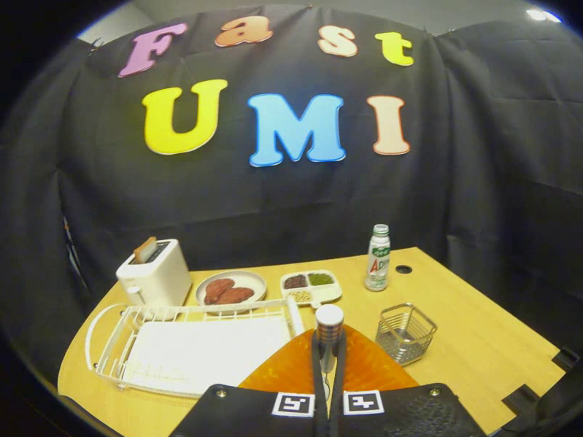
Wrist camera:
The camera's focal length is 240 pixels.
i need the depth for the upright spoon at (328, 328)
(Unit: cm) 10.3
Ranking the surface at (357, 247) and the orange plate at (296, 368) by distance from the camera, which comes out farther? surface at (357, 247)
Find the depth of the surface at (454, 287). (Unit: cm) 51.6
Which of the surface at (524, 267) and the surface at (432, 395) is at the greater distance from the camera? surface at (524, 267)
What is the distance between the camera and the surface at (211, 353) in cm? 37.4
